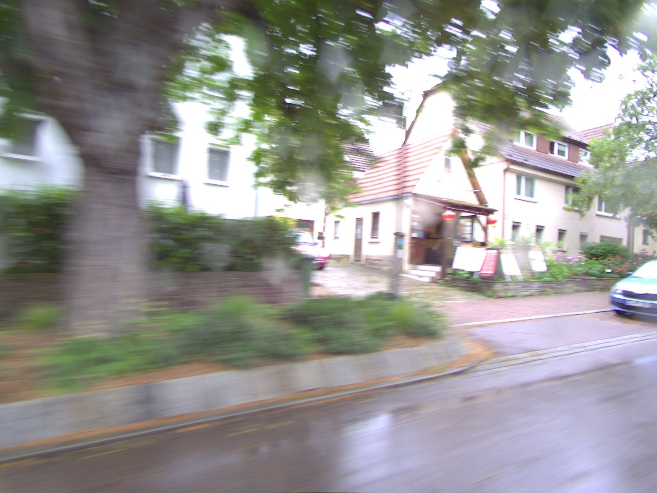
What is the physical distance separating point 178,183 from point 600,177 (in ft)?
56.3

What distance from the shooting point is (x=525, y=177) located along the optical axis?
20.8 m

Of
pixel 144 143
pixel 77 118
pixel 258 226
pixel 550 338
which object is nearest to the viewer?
pixel 77 118

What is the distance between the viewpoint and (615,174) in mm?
16538

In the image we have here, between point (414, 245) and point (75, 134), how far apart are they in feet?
44.2

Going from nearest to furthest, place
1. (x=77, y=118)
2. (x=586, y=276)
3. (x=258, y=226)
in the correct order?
(x=77, y=118)
(x=258, y=226)
(x=586, y=276)

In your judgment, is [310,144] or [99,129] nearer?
[99,129]

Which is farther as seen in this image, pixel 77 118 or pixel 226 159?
pixel 226 159

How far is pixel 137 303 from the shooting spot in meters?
4.59

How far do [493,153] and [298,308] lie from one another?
4.40 m

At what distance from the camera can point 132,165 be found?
426cm

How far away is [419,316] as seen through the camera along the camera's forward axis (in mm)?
5927

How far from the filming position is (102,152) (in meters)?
3.94

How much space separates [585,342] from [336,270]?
876 centimetres

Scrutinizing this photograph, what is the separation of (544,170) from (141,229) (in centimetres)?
2107

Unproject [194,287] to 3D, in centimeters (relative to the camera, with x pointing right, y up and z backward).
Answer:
(-263, -78, -789)

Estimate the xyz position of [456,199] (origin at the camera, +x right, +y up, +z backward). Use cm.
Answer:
(472, 165, -1502)

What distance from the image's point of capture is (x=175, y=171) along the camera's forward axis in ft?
38.8

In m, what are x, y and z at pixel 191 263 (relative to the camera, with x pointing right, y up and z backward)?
(-2.70, -0.31, -7.96)

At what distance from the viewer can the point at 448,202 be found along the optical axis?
1474 cm

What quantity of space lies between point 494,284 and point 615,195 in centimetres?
958

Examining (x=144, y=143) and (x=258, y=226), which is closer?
(x=144, y=143)

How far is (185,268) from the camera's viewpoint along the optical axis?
7900 mm
